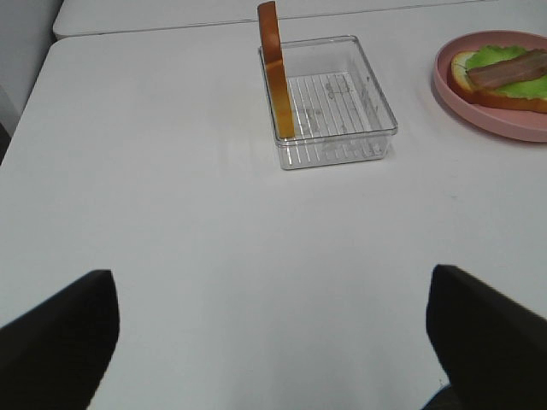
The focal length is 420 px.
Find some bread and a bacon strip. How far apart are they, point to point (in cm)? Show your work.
Bread: at (462, 85), depth ~ 53.7 cm
Bacon strip: at (528, 66), depth ~ 51.4 cm
Gap in the image plane ~ 7.1 cm
Depth gap = 53.7 - 51.4 = 2.3 cm
Total distance = sqrt(gap in the image plane**2 + depth gap**2) = sqrt(7.1**2 + 2.3**2) = 7.5 cm
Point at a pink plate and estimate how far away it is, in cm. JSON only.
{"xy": [526, 125], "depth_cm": 48.0}
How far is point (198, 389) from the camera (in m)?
0.34
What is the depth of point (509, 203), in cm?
44.4
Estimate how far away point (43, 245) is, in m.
0.43
